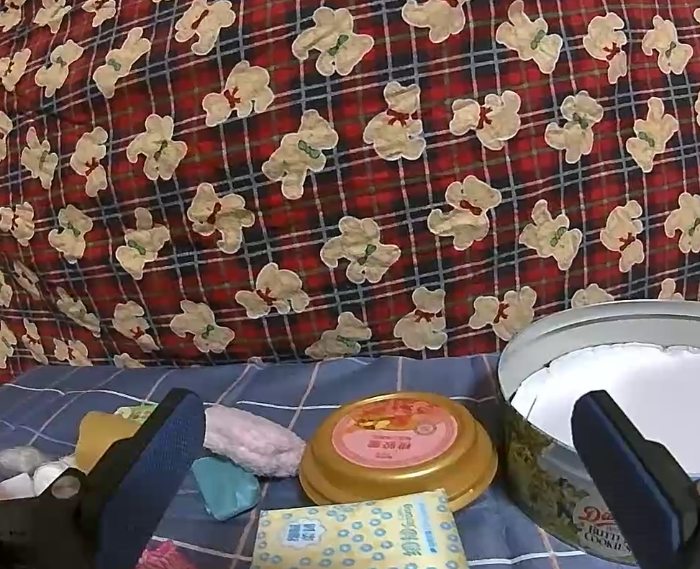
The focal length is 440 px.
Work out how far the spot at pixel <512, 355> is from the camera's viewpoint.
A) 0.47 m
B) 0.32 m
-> B
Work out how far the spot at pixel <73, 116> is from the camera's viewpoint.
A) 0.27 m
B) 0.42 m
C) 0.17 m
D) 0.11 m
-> B
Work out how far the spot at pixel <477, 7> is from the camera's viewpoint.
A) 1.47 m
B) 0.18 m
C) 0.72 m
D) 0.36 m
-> D
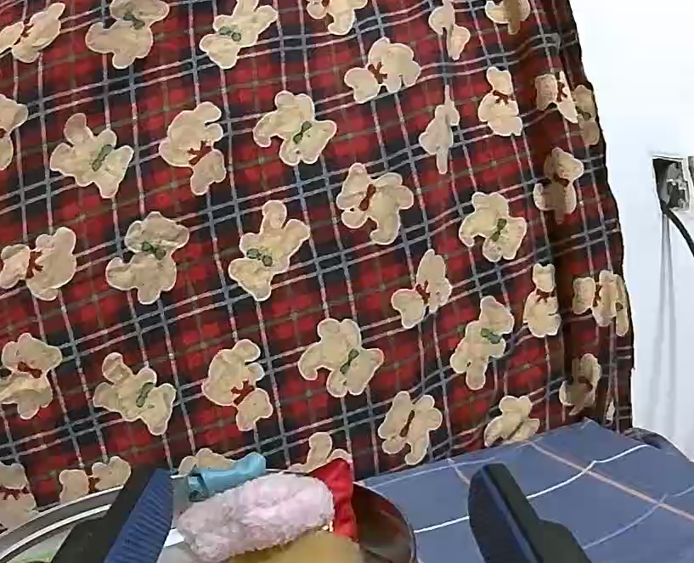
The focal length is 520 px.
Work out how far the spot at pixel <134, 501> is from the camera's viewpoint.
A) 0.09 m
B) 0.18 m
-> A
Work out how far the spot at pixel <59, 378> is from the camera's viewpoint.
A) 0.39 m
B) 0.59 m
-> A
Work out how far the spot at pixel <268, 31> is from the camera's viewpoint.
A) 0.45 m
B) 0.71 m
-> A
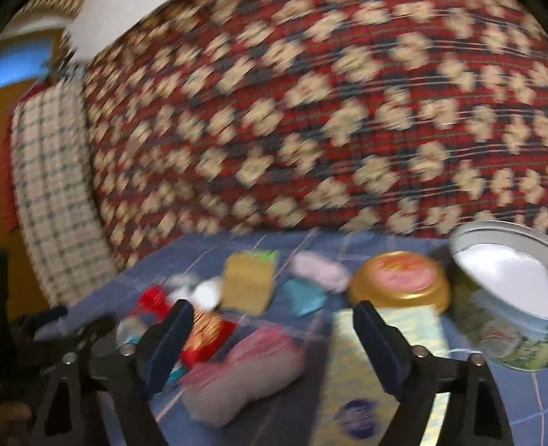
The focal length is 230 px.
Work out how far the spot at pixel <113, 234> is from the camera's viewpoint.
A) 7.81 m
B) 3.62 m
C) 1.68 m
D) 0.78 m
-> D
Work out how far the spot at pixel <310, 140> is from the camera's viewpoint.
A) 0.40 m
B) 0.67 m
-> A
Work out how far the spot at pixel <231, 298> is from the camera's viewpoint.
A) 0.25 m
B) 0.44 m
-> A
